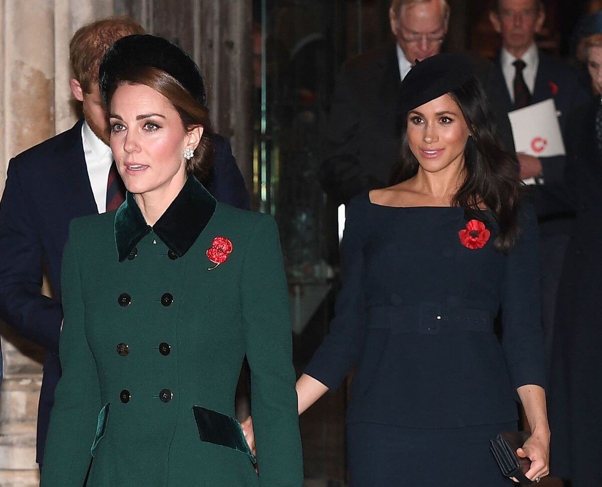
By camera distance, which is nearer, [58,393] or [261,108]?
[58,393]

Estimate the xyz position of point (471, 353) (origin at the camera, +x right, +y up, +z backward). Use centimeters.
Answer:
(54, -35, -797)

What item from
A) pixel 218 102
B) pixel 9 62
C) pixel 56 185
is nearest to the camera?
pixel 56 185

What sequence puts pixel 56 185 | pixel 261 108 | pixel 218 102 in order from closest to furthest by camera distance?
pixel 56 185 < pixel 218 102 < pixel 261 108

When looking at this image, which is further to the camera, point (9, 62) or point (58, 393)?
point (9, 62)

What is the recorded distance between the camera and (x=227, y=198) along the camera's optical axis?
326 inches

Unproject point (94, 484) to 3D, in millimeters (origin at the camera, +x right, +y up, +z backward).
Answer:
(-499, -583, -6086)

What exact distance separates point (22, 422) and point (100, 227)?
4.05m

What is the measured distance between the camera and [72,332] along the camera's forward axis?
6.29 meters

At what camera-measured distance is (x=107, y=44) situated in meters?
7.82

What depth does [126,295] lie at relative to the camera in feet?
20.2

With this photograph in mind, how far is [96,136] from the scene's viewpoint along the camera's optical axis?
26.7 feet

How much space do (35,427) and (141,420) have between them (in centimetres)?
448

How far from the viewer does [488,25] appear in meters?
26.1

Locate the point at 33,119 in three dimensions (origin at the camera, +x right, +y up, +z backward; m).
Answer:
(-1.11, 0.51, -10.45)

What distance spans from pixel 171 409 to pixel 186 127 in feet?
2.52

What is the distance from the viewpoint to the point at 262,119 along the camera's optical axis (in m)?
20.2

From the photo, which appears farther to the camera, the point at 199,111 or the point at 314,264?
the point at 314,264

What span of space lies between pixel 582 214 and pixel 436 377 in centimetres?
384

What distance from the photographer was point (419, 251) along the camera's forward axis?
820 centimetres

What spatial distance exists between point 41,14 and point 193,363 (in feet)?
15.4

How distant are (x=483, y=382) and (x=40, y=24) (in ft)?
10.9

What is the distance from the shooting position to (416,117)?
840cm
